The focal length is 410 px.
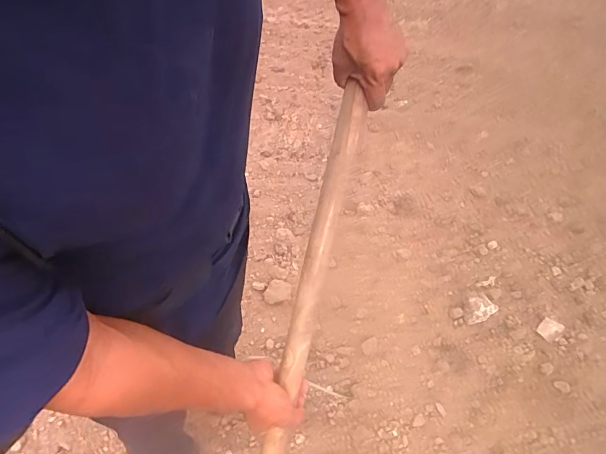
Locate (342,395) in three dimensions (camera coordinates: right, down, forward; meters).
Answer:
(0.123, 0.521, 1.259)

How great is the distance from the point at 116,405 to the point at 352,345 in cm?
110.0

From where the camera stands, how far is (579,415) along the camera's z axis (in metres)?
1.291

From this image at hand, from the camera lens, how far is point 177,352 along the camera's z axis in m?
0.429

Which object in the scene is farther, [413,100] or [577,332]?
[413,100]

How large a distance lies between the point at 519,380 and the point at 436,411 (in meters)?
0.340

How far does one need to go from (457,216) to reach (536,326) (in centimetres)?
58.8

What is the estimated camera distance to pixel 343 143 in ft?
1.847

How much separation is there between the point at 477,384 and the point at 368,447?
441 mm

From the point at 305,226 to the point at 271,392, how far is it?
1.322 metres

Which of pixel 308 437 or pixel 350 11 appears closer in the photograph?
pixel 350 11

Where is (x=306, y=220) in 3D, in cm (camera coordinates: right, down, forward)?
(1.5, -3.2, 186.8)

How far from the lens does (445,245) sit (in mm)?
1757

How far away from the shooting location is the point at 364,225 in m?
1.777

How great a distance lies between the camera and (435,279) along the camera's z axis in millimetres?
1598

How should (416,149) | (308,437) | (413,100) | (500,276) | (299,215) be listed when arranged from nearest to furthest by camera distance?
(308,437) < (500,276) < (299,215) < (416,149) < (413,100)

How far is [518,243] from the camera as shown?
5.684 feet

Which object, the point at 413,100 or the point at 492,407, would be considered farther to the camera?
the point at 413,100

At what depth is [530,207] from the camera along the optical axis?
190.6 centimetres

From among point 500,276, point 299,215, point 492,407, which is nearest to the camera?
point 492,407

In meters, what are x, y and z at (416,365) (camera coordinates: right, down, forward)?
(0.368, 0.448, 1.314)

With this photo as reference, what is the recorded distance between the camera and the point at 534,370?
4.513 feet
